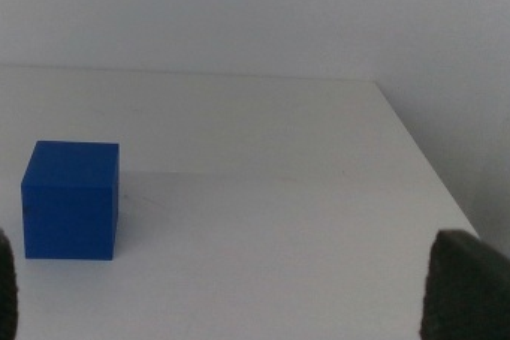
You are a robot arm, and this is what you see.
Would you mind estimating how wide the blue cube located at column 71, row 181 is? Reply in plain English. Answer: Just about 5.2 cm.
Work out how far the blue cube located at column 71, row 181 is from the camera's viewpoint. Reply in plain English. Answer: That's 37.4 cm.
